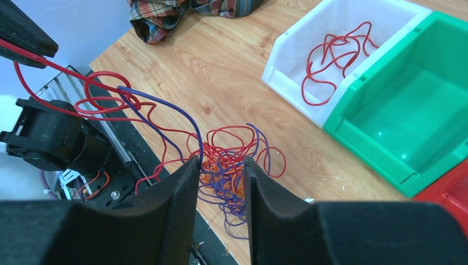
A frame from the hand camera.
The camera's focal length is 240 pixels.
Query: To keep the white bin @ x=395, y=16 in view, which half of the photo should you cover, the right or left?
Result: left
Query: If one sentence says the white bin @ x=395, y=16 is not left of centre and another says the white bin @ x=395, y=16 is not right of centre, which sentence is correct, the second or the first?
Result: the first
